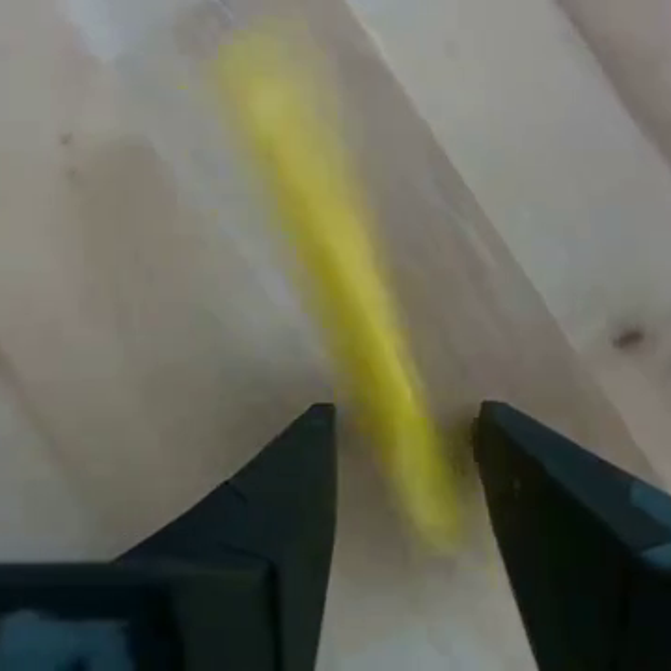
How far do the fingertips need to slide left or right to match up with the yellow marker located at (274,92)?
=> 27 mm left
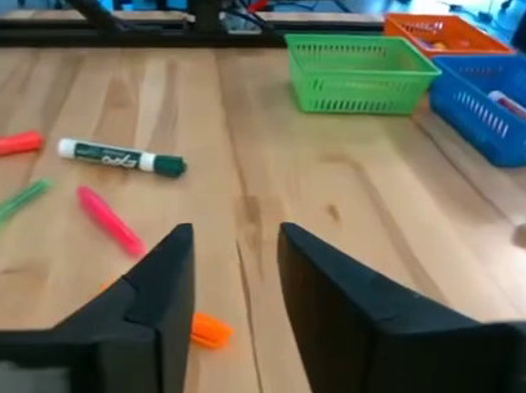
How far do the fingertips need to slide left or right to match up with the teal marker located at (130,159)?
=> 77 mm left
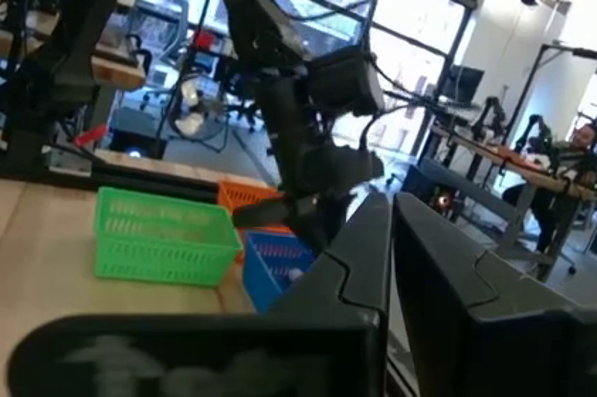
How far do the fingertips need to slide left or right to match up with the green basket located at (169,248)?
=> 203 mm left
